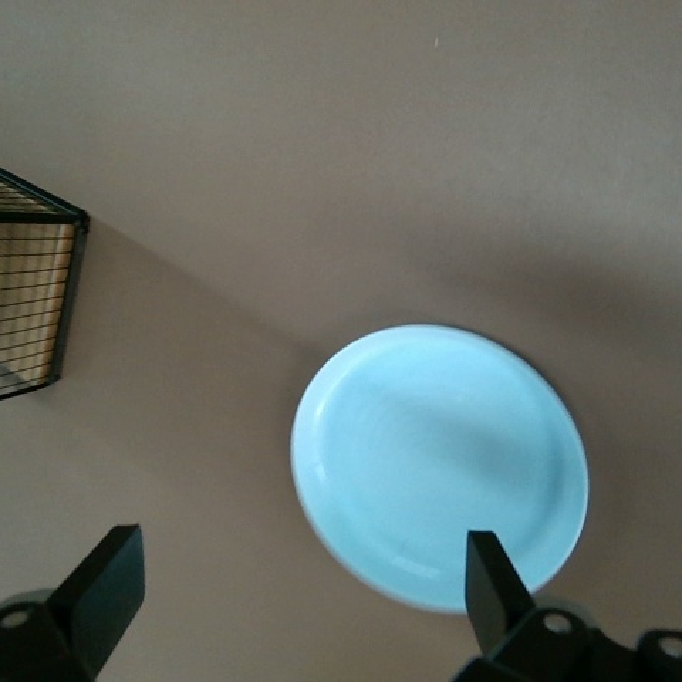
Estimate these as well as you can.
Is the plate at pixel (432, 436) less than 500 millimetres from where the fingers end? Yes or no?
yes
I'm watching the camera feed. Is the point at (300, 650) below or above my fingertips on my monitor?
below
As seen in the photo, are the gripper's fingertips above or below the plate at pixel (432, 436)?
below
